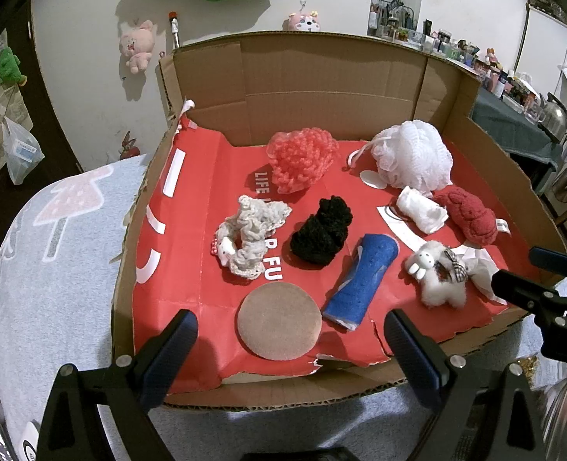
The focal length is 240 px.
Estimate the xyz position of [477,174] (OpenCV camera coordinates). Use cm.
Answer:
(24.8, -7.7, 22.5)

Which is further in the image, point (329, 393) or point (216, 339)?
point (216, 339)

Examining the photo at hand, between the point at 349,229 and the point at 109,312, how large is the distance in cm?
21.6

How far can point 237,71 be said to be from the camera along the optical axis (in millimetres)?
200

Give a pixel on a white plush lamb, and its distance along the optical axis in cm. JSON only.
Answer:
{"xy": [439, 273], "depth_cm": 15.8}

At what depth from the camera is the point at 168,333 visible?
81 mm

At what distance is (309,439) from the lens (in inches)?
4.06

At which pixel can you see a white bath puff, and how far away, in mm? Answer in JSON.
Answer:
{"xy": [411, 155], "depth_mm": 192}

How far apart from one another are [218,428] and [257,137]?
28.4cm

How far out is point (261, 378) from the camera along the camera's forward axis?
12.1cm

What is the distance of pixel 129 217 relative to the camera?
0.122 metres

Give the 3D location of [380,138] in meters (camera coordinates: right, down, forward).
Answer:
(0.094, -0.091, 0.207)

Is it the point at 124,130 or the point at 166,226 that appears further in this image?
the point at 124,130

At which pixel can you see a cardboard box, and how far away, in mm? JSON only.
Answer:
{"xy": [316, 72], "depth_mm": 210}

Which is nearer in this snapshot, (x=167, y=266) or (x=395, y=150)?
(x=167, y=266)

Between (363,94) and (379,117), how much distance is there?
0.134ft

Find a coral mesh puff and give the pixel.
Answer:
(301,159)

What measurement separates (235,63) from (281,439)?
0.310m

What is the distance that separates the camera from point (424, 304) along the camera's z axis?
0.152 m

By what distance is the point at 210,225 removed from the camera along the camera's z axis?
183 mm

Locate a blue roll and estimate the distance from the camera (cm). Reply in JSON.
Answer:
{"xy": [363, 282], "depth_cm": 14.9}

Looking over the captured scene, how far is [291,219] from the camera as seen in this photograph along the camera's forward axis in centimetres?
20.4

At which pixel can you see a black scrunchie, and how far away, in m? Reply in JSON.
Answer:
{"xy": [322, 229], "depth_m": 0.161}
